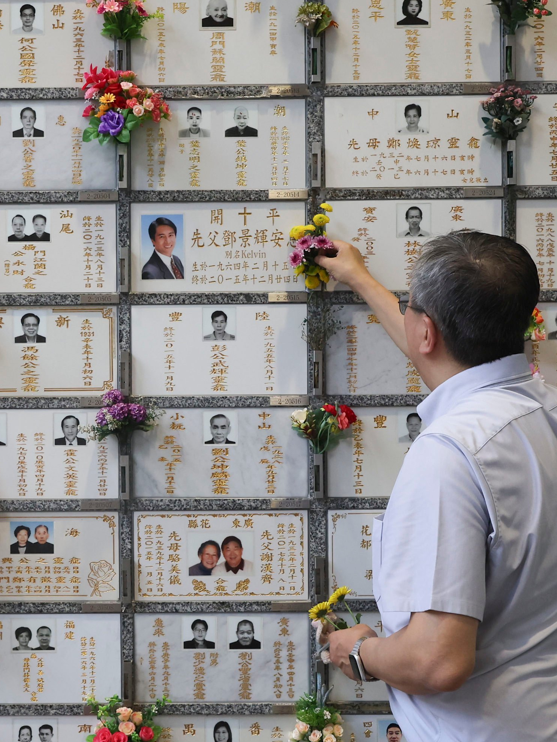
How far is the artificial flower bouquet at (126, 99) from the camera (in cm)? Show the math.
Opposite edges: (82, 113), (169, 113)
True span ≈ 31.0 cm
Apparent span = 169 - 82 = 87 px
Focal length ≈ 790 px
Distance = focal length × true span / apparent span = 790 × 31.0 / 87 = 281.5 cm
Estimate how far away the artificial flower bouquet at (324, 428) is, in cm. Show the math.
Opposite edges: (303, 438), (347, 405)
True span ≈ 19.6 cm
Apparent span = √((347 - 303)² + (438 - 405)²) = 55 px
Distance = focal length × true span / apparent span = 790 × 19.6 / 55 = 281.5 cm
